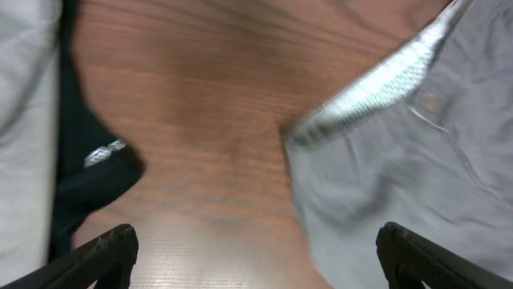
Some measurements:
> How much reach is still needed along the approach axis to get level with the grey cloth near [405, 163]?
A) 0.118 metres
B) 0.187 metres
B)
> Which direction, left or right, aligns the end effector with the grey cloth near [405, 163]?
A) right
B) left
A)
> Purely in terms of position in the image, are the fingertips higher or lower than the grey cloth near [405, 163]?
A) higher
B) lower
B)
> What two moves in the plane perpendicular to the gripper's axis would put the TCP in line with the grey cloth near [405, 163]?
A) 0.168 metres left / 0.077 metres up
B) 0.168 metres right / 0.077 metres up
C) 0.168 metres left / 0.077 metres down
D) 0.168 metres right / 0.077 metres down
D)
